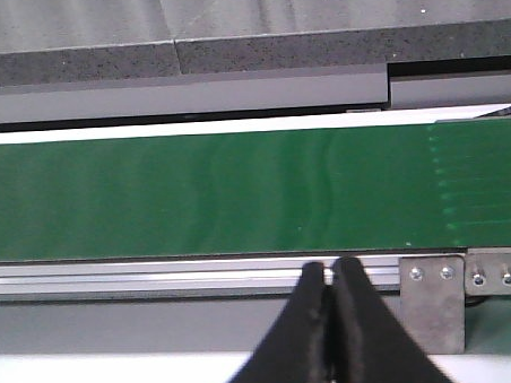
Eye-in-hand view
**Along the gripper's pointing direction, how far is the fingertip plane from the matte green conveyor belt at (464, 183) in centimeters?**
Something like 21.8 cm.

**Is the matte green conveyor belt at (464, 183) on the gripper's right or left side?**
Right for the matte green conveyor belt at (464, 183).

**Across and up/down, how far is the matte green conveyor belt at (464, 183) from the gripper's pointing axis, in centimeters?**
The gripper should go 8.0 cm to the right and 6.9 cm down.

